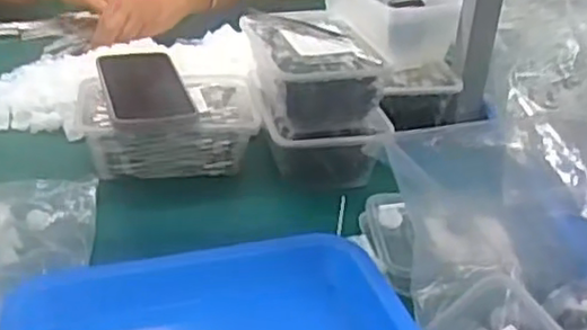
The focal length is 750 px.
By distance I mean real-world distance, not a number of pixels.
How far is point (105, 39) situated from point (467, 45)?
1.386 feet

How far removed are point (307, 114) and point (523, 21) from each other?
0.906 ft

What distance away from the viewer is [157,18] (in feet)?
3.026

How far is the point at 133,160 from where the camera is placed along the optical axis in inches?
27.77

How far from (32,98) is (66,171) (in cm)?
10.6

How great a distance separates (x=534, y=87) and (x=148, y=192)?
1.317 ft

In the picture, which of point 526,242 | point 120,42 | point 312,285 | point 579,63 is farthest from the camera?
point 120,42

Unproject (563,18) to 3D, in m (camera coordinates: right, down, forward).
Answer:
(0.278, -0.151, 0.773)

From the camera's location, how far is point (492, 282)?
51.5 centimetres

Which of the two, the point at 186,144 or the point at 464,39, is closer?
the point at 186,144

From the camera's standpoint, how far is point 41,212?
0.642m

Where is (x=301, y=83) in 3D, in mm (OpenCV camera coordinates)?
(7, -72, 666)

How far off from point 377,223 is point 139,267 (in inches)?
8.62

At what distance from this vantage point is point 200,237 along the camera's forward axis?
667 mm

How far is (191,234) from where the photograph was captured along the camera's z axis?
66.9 centimetres

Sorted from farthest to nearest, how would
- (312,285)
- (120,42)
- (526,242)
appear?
(120,42), (526,242), (312,285)

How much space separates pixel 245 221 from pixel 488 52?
329mm

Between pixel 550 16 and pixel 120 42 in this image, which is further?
pixel 120 42

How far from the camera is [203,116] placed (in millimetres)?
693

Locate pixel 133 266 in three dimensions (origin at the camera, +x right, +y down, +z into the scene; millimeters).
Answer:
(-118, 75, 558)

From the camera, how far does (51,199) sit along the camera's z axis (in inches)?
25.68

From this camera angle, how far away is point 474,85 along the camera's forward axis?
0.824m
